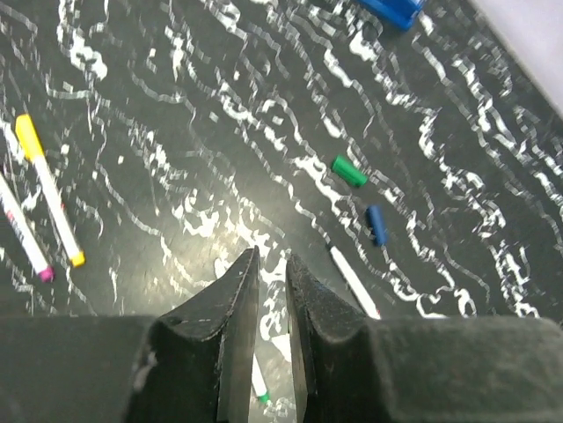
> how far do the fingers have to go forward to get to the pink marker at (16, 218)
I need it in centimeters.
9.5 centimeters
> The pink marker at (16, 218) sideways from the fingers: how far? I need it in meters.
Left: 0.212 meters
